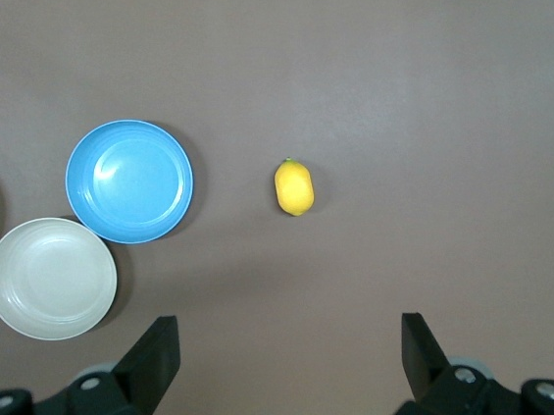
1. The beige plate at [54, 278] — depth (centimeters)? Roughly is fine. Number only.
61
2. Can I get the width of the lemon at [293, 188] (centimeters)? Roughly is fine. Number only.
6
3. If you measured the lemon at [293, 188] with a tape, what would you get along its longest side (centimeters)? Roughly is fine. Number only.
9
4. How far away does the lemon at [293, 188] sit from the point where this was shot (centimeters)? Roughly is fine. Number only.
58
5. How far is the blue plate at [130, 181] from me, looking through this camera (centimeters)? Roughly is fine. Number only.
62
